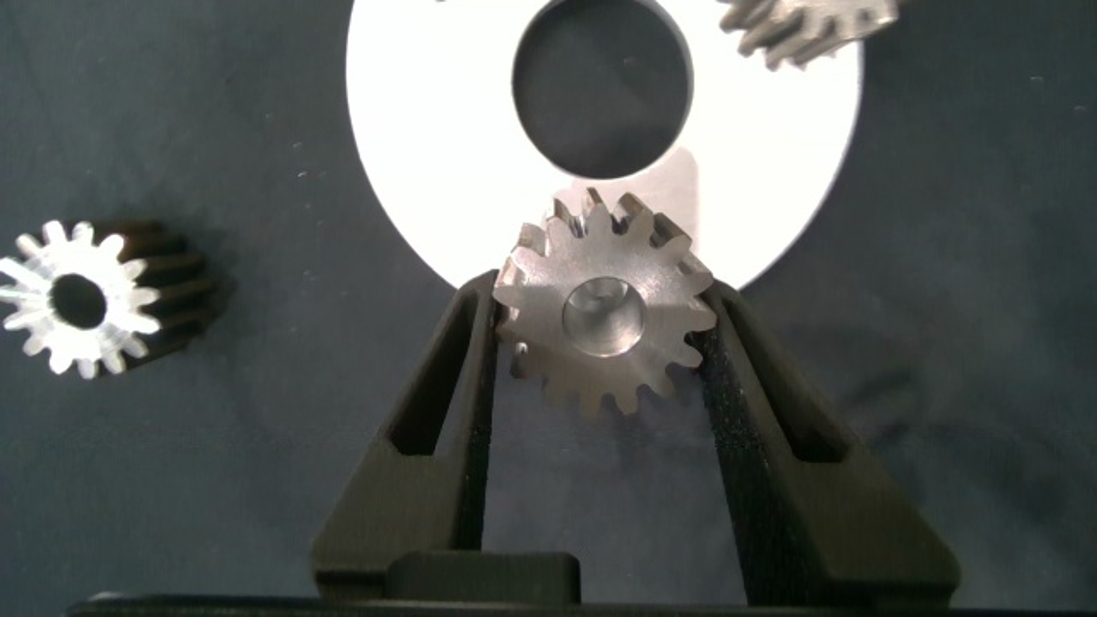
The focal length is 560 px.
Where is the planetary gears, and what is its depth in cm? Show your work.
Location: (604, 323)
Endpoints: (543, 385), (668, 219)
Span in pixels = √((668 − 543)² + (385 − 219)²) = 208 px
Physical span ≈ 4.0 cm
Distance from the camera = focal length × physical span ÷ span in pixels = 560 × 4.0 ÷ 208 = 10.8 cm
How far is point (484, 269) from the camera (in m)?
0.160
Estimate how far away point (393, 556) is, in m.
0.065
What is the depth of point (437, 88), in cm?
15.2
